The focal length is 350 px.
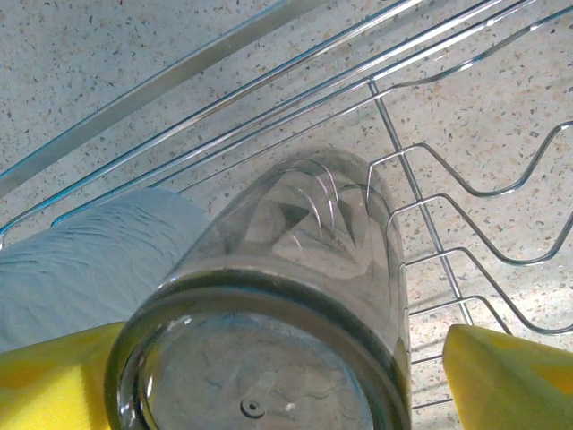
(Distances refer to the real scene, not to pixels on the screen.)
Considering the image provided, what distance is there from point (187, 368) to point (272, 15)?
19.8cm

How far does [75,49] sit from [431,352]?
30.9 centimetres

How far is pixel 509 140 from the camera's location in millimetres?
196

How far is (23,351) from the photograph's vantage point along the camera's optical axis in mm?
73

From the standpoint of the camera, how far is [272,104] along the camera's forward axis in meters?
0.213

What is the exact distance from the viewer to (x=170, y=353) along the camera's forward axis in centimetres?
6.8

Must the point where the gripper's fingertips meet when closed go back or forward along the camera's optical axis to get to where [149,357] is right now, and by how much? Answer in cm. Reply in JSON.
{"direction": "back", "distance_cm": 2.5}

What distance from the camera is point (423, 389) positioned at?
0.238 meters

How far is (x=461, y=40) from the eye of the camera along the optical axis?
189mm

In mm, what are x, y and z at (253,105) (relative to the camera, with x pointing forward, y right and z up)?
(215, -20, 67)

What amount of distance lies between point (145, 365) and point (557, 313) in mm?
245

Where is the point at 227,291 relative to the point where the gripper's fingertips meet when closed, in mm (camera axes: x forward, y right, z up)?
(-33, -11, 21)

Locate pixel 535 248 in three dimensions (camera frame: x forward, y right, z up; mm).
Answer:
(207, 150, -20)

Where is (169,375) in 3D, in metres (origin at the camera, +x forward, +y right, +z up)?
(0.071, -0.024, -0.033)

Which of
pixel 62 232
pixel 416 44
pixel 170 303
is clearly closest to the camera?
pixel 170 303

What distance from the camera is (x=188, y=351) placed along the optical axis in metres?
0.068

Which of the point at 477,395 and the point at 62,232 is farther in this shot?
the point at 62,232

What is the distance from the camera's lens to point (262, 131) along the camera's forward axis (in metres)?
0.218

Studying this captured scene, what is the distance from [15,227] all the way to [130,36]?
0.170 metres

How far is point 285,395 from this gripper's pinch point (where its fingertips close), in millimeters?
21

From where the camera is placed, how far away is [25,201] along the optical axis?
0.844ft

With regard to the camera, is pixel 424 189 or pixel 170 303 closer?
pixel 170 303

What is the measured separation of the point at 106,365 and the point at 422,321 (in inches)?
7.97

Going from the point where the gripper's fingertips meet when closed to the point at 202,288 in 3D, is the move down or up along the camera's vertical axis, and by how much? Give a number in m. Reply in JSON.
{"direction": "up", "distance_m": 0.022}

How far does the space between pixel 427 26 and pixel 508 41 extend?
44mm

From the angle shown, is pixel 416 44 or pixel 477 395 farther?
pixel 416 44

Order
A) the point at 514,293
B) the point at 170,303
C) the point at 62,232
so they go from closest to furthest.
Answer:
the point at 170,303, the point at 62,232, the point at 514,293
